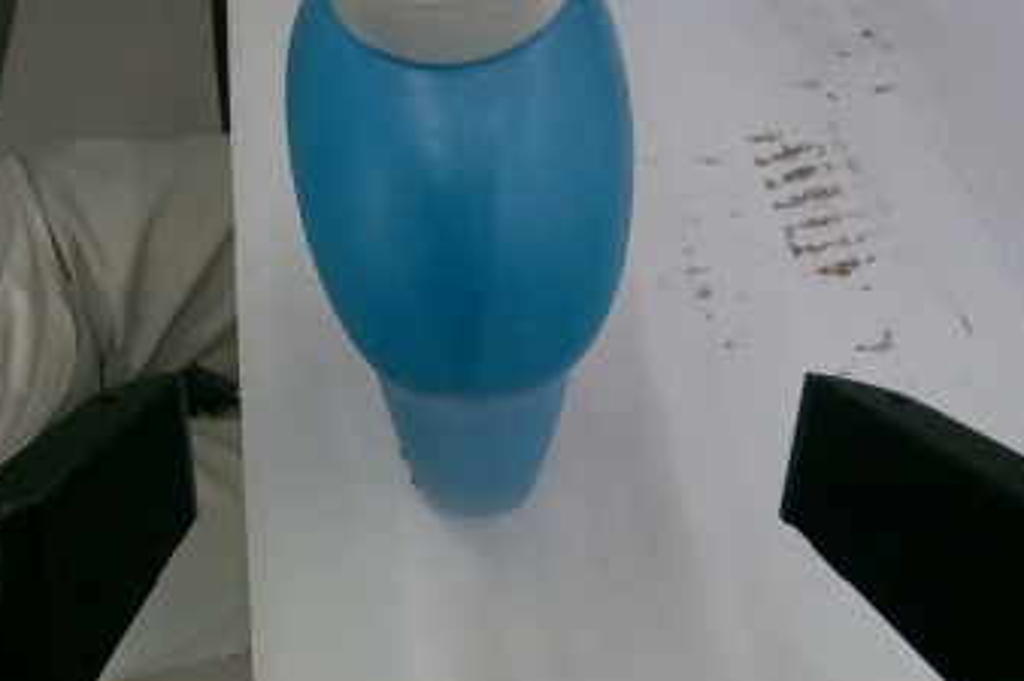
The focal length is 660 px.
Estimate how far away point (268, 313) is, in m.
0.272
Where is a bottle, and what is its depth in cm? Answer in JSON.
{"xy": [462, 195], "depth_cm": 8.6}
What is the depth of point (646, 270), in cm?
26.5
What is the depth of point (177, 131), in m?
1.142
